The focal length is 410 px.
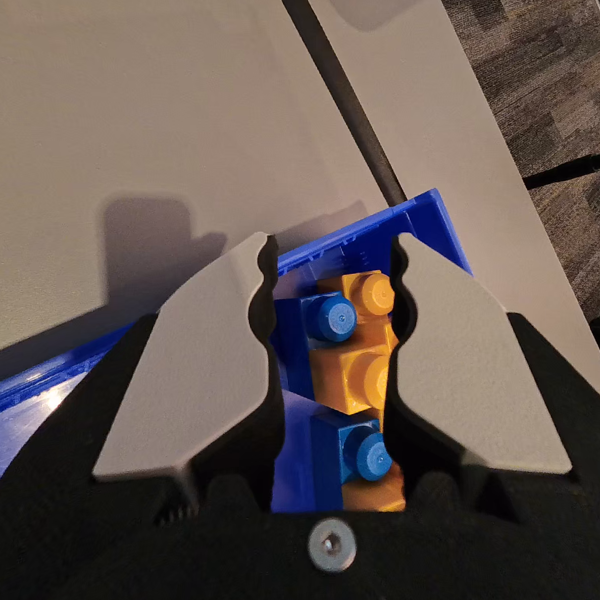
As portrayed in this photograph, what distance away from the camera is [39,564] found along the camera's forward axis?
59 millimetres

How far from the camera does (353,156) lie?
31.5cm

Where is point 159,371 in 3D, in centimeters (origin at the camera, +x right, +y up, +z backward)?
(-2.6, -1.3, -8.4)

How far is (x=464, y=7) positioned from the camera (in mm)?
1391

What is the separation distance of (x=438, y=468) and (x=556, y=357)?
0.034 metres

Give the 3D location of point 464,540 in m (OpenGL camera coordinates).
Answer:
(0.021, -0.029, -0.052)

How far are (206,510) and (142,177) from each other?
23.4 cm

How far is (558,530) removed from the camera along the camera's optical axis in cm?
5.5

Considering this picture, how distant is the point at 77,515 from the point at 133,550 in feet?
0.044

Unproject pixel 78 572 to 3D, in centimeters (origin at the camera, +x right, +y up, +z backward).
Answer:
(-2.7, -3.3, -5.7)

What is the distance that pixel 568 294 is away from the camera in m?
0.423

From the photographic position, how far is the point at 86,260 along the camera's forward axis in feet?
0.793

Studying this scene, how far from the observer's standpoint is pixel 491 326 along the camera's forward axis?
0.287 feet

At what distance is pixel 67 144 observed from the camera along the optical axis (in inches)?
9.36

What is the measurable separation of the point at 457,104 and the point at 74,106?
1.052 feet

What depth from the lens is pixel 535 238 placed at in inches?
15.93
